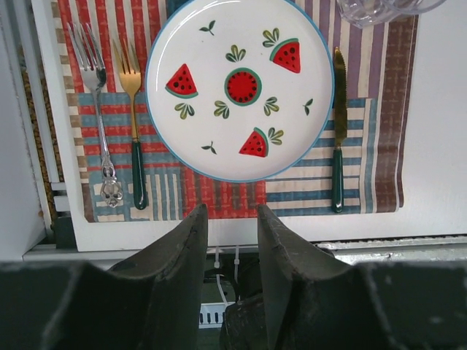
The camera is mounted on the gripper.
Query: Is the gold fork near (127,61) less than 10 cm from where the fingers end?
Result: No.
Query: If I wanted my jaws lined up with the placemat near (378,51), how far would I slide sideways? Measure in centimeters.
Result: Just about 16.9 cm right.
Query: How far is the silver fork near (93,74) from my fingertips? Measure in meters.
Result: Close to 0.262 m.
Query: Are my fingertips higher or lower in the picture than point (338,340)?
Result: The fingertips are higher in the picture.
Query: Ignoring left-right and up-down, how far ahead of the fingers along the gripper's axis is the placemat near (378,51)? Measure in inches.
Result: 9.3 in.
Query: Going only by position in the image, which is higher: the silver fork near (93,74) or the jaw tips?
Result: The silver fork near (93,74) is higher in the image.
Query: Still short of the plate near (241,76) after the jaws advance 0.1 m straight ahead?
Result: Yes.
